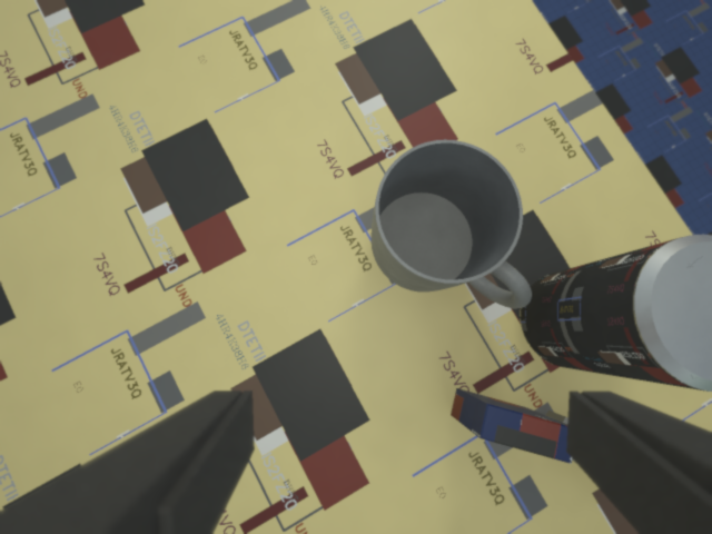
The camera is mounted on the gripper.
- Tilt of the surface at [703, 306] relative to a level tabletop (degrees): 0
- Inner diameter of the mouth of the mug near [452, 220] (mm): 75
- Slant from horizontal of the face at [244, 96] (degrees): 0
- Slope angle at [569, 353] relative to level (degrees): 90
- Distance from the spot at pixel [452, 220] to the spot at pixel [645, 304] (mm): 144
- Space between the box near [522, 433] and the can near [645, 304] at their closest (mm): 34
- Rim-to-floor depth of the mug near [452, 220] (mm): 75
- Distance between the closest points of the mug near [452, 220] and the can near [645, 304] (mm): 14
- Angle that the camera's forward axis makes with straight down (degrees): 9
